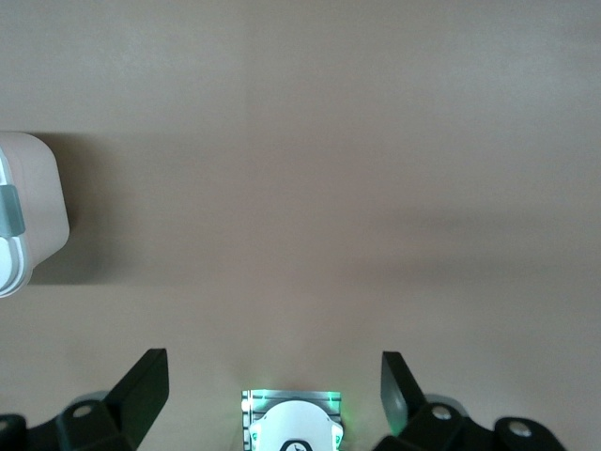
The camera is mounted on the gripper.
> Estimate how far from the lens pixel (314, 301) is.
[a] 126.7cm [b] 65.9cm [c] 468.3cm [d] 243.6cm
b
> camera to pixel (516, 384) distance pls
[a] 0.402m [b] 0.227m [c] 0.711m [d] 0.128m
c
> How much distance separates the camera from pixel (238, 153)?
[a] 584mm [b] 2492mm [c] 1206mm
a
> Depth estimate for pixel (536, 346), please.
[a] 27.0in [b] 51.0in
a
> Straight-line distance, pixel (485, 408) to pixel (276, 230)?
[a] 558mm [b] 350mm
a
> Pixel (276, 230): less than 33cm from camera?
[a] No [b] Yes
a
